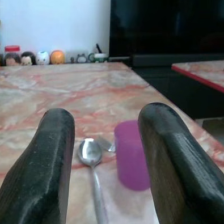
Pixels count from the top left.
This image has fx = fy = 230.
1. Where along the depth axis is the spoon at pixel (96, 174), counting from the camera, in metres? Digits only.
0.361
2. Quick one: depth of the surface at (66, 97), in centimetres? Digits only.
65.1
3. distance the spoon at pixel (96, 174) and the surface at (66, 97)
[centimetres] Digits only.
34.0
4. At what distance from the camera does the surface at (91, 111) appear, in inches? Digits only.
22.6
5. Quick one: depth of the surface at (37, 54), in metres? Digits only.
1.577
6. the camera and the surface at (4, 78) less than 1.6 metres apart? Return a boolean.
true
